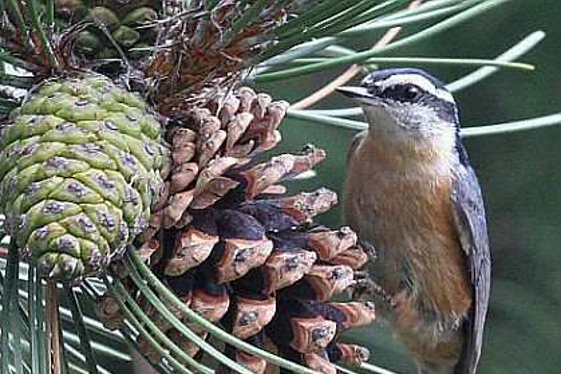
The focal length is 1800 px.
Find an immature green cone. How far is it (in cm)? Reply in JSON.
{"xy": [79, 174], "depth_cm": 50.8}
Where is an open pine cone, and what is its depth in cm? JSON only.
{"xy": [253, 243], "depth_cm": 53.9}
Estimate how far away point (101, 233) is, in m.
0.51
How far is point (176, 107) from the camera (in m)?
0.55
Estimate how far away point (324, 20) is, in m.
0.54
